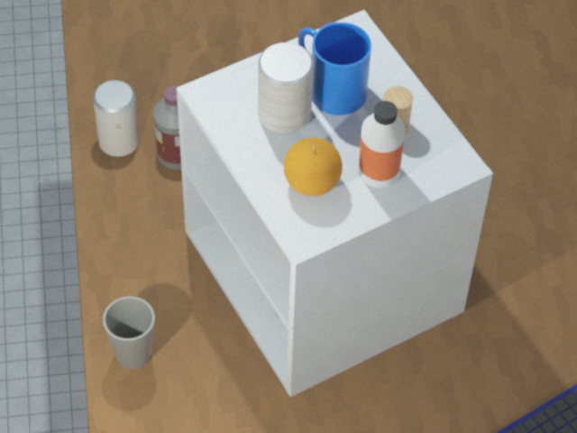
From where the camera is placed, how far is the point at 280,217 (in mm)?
2066

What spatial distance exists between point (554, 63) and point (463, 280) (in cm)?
55.4

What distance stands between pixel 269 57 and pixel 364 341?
0.473m

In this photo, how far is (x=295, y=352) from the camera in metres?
2.212

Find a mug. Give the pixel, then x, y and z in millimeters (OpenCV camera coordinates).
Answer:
[339, 80], at (68, -182, 2105)

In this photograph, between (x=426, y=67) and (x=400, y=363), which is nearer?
(x=400, y=363)

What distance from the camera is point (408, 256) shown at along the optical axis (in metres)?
2.171

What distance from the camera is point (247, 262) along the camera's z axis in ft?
7.315

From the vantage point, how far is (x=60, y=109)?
3.810 m

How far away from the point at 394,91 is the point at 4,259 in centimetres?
166.7

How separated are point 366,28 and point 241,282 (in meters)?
0.444

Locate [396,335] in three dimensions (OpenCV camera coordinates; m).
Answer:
(0.161, 0.177, 2.343)

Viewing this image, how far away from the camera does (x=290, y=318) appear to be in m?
2.146

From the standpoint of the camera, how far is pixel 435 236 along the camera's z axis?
216.8cm

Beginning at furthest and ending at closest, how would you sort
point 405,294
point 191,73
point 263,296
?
point 191,73, point 263,296, point 405,294

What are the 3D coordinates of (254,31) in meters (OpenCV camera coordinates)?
(-0.059, -0.322, 2.725)

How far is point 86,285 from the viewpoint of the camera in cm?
242.0

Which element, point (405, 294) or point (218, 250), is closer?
point (405, 294)
